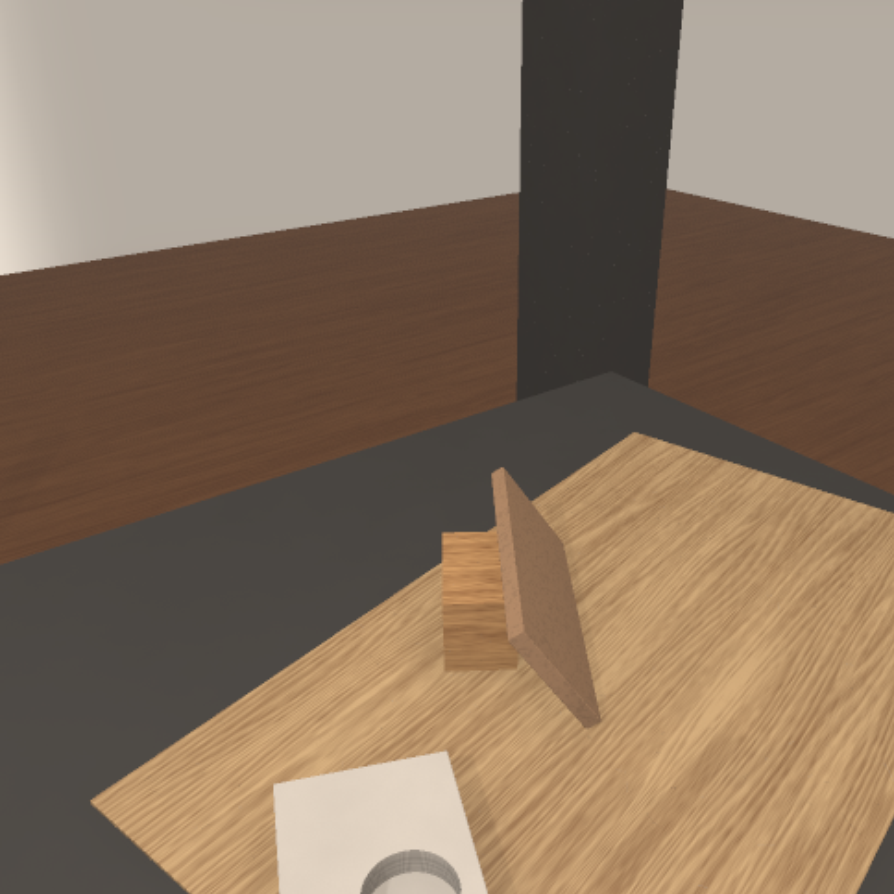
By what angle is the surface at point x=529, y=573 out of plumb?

About 35°

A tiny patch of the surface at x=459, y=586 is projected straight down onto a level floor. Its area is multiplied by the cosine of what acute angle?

About 0°

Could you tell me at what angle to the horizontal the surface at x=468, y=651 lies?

About 90°

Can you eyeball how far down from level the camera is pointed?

About 27°

